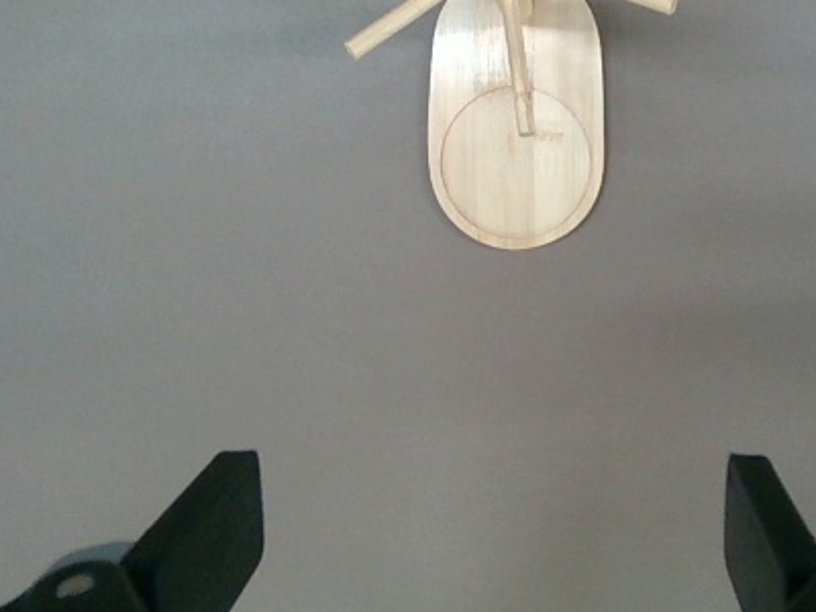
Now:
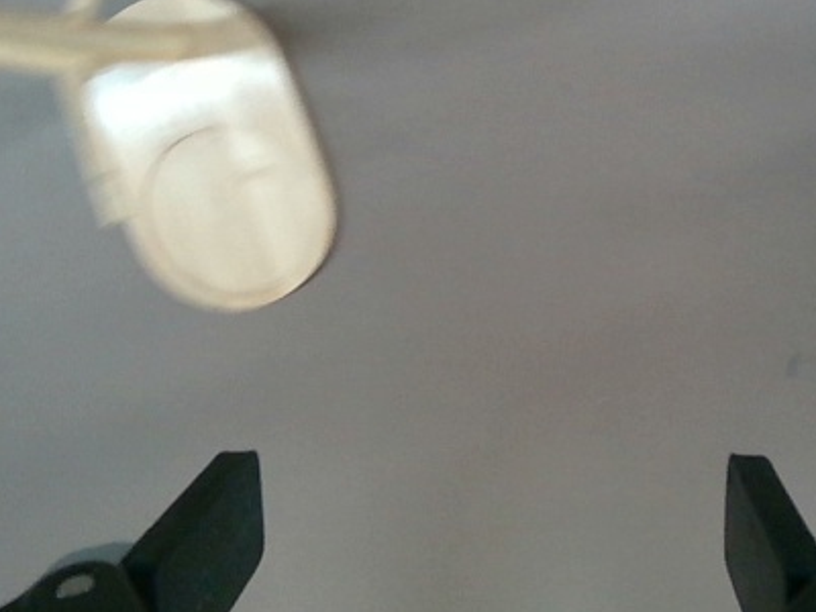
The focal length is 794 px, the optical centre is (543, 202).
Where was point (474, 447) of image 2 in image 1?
[644, 430]
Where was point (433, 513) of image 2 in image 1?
[588, 479]
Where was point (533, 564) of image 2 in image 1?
[659, 553]
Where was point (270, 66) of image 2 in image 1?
[588, 50]
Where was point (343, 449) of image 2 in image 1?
[531, 398]
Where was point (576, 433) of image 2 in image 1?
[736, 444]
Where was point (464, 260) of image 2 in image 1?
[690, 261]
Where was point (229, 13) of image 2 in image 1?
out of view
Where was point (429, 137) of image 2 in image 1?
[696, 148]
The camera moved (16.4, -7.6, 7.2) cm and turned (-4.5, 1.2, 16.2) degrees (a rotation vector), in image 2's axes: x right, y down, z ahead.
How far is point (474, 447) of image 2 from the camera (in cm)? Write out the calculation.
Same point in image 1: (644, 430)
Lens distortion: small
Corrected for the turn = (644, 430) rotated by (4.5, -1.2, -16.2) degrees = (675, 330)
Shift in x = 675 - 474 = 201 px
Pixels from centre = 675 - 543 = 132 px
Depth = (focal length * move right - pixels from centre * move ahead) / shift = (794 * 16.4 - 132 * 7.2) / 201 = (13021.6 - 950.4) / 201 = 12071.2 / 201 = 60.1 cm
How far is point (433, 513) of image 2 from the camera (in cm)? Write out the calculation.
Same point in image 1: (588, 479)
Lens distortion: small
Corrected for the turn = (588, 479) rotated by (4.5, -1.2, -16.2) degrees = (636, 391)
Shift in x = 636 - 433 = 203 px
Pixels from centre = 636 - 543 = 93 px
Depth = (focal length * move right - pixels from centre * move ahead) / shift = (794 * 16.4 - 93 * 7.2) / 203 = (13021.6 - 669.6) / 203 = 12352 / 203 = 60.8 cm
